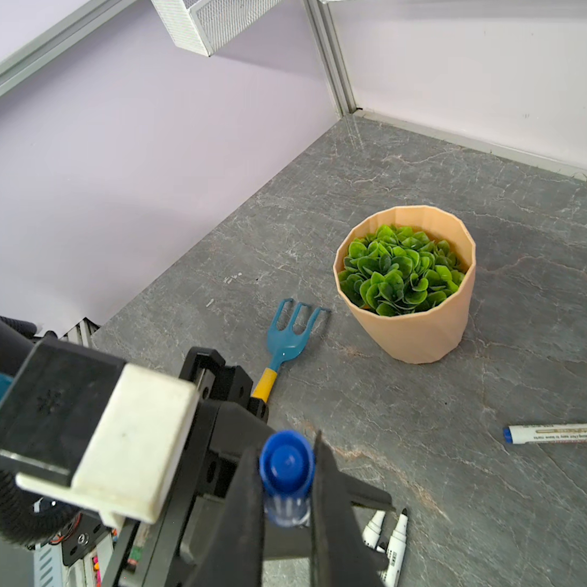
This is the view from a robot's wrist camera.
- Suppose a cable pulls the yellow-handled rake and the blue cap located at 289,459 toward the lens at the same speed. Does the blue cap located at 289,459 arrive first?
- yes
- Is the strip of image to the left of the plant pot located at 417,338 narrower than the strip to its right?
- no
- Adding atmospheric haze in post, where far objects fade toward gray, which of the blue cap located at 289,459 or the yellow-handled rake would fade more toward gray?
- the yellow-handled rake
